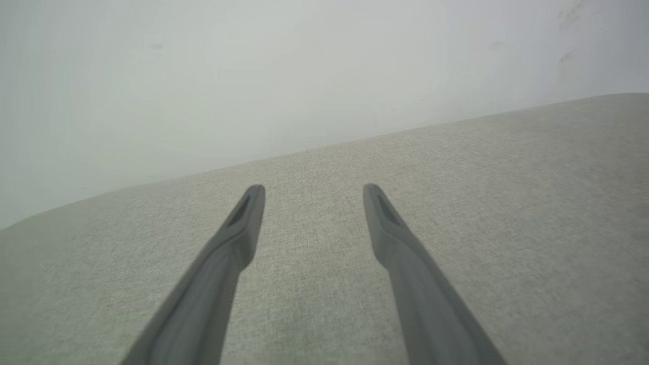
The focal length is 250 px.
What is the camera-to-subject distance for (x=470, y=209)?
19.8cm

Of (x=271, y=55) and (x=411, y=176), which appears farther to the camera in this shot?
(x=271, y=55)

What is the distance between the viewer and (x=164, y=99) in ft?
1.482

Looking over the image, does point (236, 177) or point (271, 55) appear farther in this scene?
point (271, 55)

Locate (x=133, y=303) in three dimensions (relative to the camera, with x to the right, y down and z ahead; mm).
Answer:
(-134, 90, 167)

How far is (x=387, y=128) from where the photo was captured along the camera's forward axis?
1.840 ft

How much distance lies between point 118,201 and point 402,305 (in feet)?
1.238

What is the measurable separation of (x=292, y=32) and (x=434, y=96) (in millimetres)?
329

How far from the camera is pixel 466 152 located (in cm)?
27.5

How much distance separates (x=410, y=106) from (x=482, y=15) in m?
0.219

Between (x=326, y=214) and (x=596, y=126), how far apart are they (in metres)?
0.358

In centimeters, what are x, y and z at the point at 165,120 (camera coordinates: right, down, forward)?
(-30.6, -10.7, 47.0)

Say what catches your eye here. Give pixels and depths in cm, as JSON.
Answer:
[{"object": "pale wall", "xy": [202, 76], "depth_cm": 44.4}]

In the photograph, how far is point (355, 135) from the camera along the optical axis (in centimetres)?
55.5

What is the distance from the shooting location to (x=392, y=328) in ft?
0.435

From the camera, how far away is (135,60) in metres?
0.412

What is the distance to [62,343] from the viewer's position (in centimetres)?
14.8
